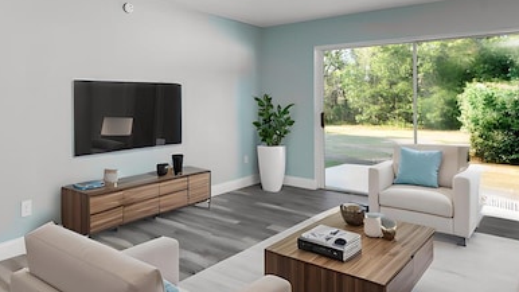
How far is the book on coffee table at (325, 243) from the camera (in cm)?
237.5
